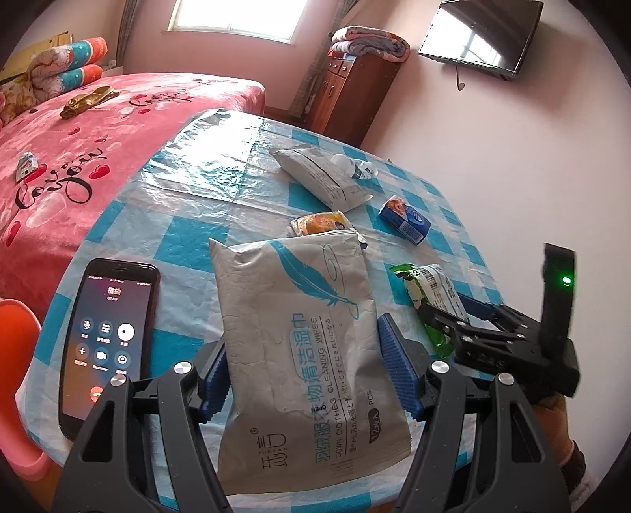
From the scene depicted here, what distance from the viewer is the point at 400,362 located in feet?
0.28

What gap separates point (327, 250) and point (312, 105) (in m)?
2.49

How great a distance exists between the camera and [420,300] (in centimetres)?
22.3

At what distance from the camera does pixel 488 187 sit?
63.3cm

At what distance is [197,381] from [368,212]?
30.6cm

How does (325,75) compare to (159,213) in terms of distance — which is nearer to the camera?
(159,213)

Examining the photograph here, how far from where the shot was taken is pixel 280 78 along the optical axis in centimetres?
205.5

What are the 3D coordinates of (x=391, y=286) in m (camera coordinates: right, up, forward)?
(0.085, -0.031, 0.248)

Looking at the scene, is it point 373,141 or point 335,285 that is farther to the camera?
point 373,141

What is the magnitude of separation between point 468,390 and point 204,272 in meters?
0.18

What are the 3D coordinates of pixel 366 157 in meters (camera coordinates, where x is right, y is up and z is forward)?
(0.120, 0.224, 0.496)

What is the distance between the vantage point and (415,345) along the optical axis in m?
0.09

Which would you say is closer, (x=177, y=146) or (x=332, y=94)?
(x=177, y=146)

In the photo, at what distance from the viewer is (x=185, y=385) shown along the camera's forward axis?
6.5cm

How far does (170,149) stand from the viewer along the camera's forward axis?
263 mm

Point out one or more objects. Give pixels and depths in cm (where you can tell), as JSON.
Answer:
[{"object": "wooden cabinet", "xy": [355, 95], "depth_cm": 136.0}, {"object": "phone", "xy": [107, 343]}, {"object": "pink bed", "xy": [79, 150]}, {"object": "crushed clear bottle", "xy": [355, 168]}, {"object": "orange stool", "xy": [20, 355]}]

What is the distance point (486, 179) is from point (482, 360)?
2.558ft

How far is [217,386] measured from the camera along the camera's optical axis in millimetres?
77
